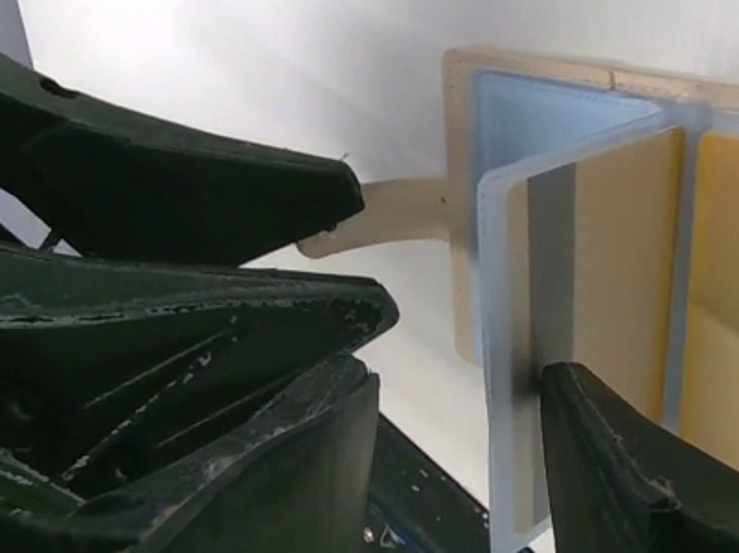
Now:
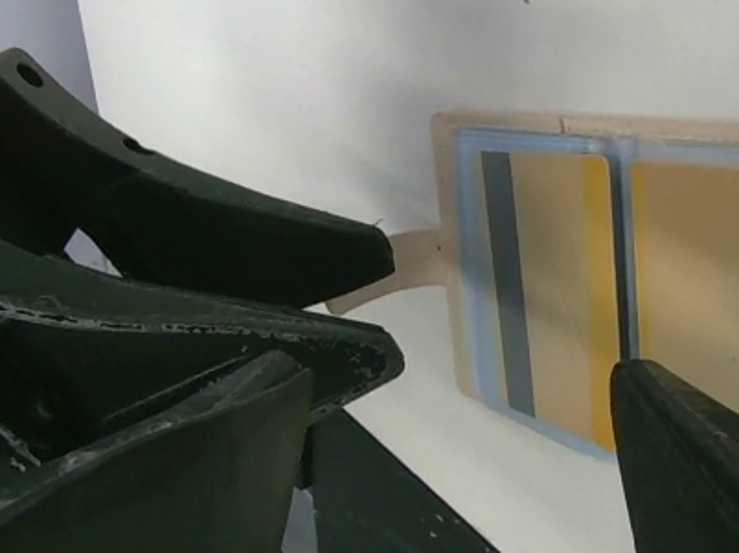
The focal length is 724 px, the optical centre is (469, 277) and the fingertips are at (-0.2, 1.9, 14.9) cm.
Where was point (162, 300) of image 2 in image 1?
[140, 280]
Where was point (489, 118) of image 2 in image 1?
[519, 62]
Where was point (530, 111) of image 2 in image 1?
[572, 57]
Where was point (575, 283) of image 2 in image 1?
[615, 260]
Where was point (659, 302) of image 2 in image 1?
[718, 289]
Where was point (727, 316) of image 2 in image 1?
out of view
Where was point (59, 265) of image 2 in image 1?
[16, 254]
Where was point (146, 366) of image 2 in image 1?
[130, 351]
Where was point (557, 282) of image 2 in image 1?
[593, 256]
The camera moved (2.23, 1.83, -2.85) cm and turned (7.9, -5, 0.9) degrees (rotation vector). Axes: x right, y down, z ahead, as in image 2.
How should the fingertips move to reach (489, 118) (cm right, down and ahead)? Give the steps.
Match in image 1: (519, 62)
Lens distortion: small
Without the rotation = (519, 62) rotated by (-7.9, 5, -0.9) degrees = (578, 164)
Disparity in x = 578 - 489 = 89 px
Pixels from centre = 578 - 469 = 109 px
Depth = (focal length · move right - pixels from centre · move ahead) / disparity = (724 · 2.23 - 109 · (-2.85)) / 89 = (1614.52 - (-310.65)) / 89 = 1925.17 / 89 = 21.6 cm
Right of the camera = (x - centre x) · depth / focal length = (489 - 469) · 21.6 / 724 = 0.6 cm
Down from the camera = (y - centre y) · depth / focal length = (118 - 277) · 21.6 / 724 = -4.7 cm
Offset = (right, down, depth) - fingertips = (0.6, -4.7, 21.6) - (-0.2, 1.9, 14.9) = (0.8, -6.6, 6.7) cm
Between the fingers? no
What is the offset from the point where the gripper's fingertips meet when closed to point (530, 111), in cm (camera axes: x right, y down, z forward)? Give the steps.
Match in image 1: (572, 57)
Lens distortion: small
Without the rotation = (572, 57) rotated by (-7.9, 5, -0.9) degrees = (631, 158)
Disparity in x = 631 - 530 = 101 px
Pixels from centre = 631 - 469 = 162 px
Depth = (focal length · move right - pixels from centre · move ahead) / disparity = (724 · 2.23 - 162 · (-2.85)) / 101 = (1614.52 - (-461.7)) / 101 = 2076.22 / 101 = 20.6 cm
Right of the camera = (x - centre x) · depth / focal length = (530 - 469) · 20.6 / 724 = 1.7 cm
Down from the camera = (y - centre y) · depth / focal length = (111 - 277) · 20.6 / 724 = -4.7 cm
Offset = (right, down, depth) - fingertips = (1.7, -4.7, 20.6) - (-0.2, 1.9, 14.9) = (1.9, -6.6, 5.7) cm
Between the fingers? no
